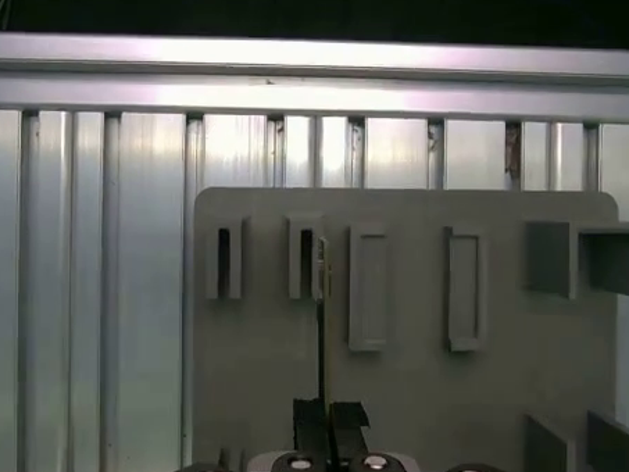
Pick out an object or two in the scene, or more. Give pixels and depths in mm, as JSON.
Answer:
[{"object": "grey fixture plate", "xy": [418, 399], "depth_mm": 272}, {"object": "ribbed metal counter", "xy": [17, 289], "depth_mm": 261}]

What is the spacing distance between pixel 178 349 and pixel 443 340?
0.422 ft

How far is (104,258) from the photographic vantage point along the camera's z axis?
0.267 meters

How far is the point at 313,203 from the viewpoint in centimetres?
26.4

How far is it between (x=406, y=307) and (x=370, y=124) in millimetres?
91

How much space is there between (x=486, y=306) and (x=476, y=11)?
1.020 meters

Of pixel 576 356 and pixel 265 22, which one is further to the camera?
pixel 265 22

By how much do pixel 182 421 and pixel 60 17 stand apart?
103.7 cm

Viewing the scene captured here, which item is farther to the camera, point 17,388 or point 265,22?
point 265,22

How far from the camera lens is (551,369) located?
10.88 inches

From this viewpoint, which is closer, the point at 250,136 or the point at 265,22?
the point at 250,136

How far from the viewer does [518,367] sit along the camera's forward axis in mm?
275

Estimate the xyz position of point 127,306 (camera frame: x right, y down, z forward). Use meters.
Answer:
(-0.092, 0.034, 0.266)

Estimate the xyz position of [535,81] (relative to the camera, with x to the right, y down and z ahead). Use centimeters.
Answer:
(11.1, -7.8, 27.9)

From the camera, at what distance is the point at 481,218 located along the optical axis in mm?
271

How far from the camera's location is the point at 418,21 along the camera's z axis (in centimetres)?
110.9

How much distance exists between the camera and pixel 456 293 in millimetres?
262

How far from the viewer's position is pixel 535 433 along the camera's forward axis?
26.5cm
